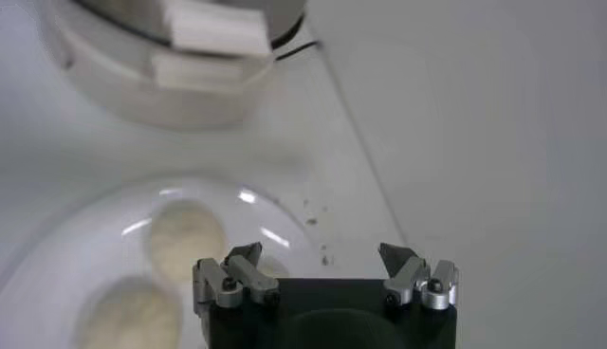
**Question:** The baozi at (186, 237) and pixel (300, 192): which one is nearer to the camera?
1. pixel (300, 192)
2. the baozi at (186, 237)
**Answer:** 2

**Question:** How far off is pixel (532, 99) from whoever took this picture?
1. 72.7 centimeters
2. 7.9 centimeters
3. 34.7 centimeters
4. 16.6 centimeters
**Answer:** 3

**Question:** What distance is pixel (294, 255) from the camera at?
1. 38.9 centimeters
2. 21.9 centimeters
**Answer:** 1

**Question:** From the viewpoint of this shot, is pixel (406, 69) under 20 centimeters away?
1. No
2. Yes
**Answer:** 1

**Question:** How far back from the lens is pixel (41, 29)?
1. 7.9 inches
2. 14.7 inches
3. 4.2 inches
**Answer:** 2

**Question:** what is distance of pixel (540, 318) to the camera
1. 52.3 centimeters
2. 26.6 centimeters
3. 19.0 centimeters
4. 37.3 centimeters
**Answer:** 4

